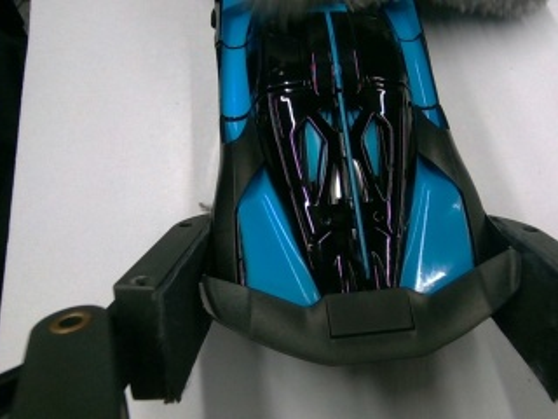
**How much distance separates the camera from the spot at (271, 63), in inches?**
3.5in

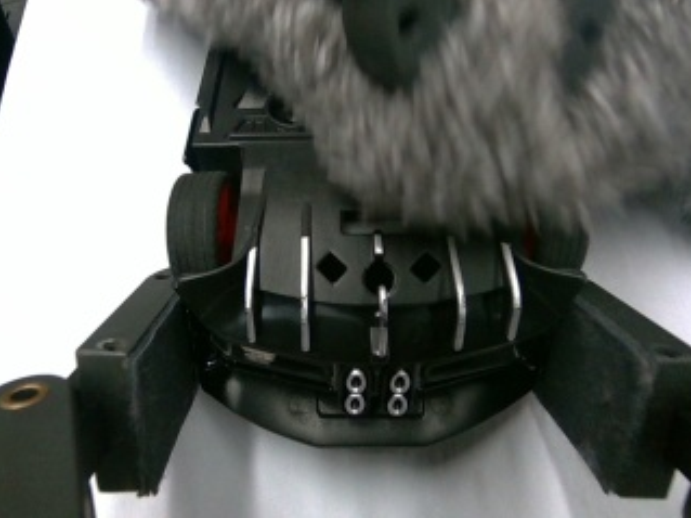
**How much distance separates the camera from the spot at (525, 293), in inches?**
2.6in

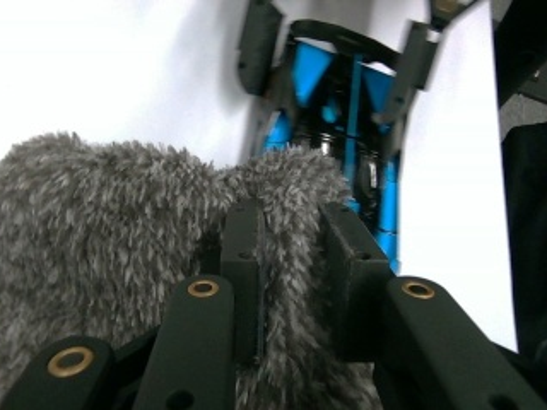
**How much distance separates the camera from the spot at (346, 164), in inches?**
6.0in

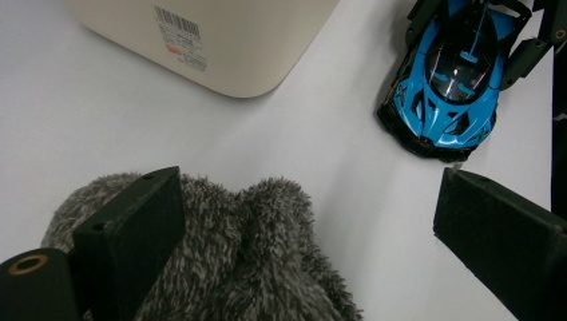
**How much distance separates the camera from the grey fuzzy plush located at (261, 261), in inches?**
4.0in

